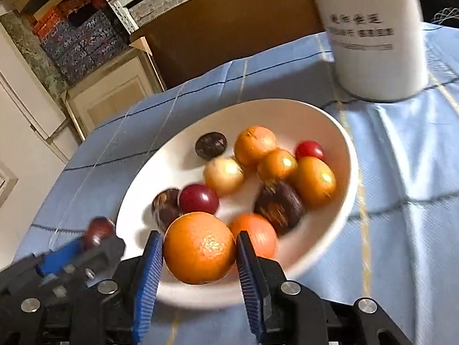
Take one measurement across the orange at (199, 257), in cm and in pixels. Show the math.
Physical size ~ 3.5 cm
Endpoints: (199, 211), (199, 284)
Size in pixels = 284 - 211 = 73 px
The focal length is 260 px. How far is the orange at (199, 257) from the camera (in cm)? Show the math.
Distance from the camera = focal length * physical size / size in pixels = 260 * 3.5 / 73 = 12.5 cm
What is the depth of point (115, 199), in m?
0.397
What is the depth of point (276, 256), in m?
0.198
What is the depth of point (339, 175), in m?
0.197
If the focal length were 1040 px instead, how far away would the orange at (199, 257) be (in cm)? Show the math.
Distance from the camera = focal length * physical size / size in pixels = 1040 * 3.5 / 73 = 49.9 cm
